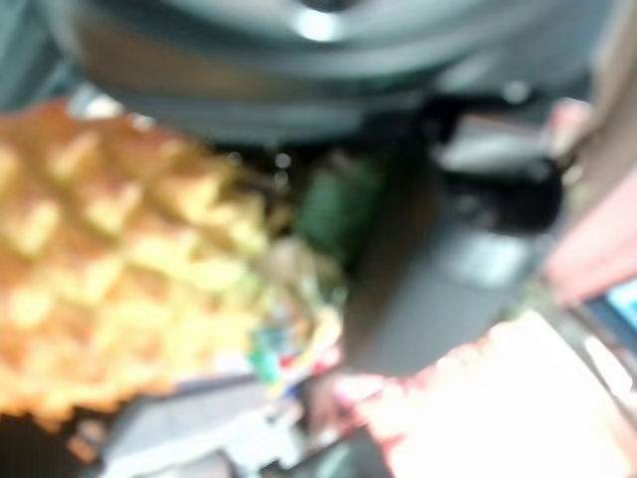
[request] What's the camera's distance to the spot at pixel x=471, y=97? Use centimeters. Number only.
[reply] 4.6
[request] Estimate the camera's range to the spot at pixel x=374, y=278. Use centimeters. Number only.
[reply] 6.5
[request] Which one is deeper in the image, the spot at pixel x=61, y=454 or the spot at pixel x=25, y=370?
[reply] spot at pixel x=61, y=454
[request] How much distance separates the camera from the spot at pixel x=247, y=60? Use centimeters. Number only.
[reply] 4.2
[request] Quick one: depth of the spot at pixel x=73, y=395? Use centimeters. Number only.
[reply] 9.6
[request] The spot at pixel x=417, y=367 — depth? Use centimeters. Number only.
[reply] 6.9
[request] Determine the distance from the spot at pixel x=25, y=370 to the spot at pixel x=61, y=454. Use centimeters. Number only.
[reply] 6.8
[request] Can you estimate how far the spot at pixel x=374, y=278 is from the spot at pixel x=471, y=97? Use centimeters. Number only.
[reply] 3.7
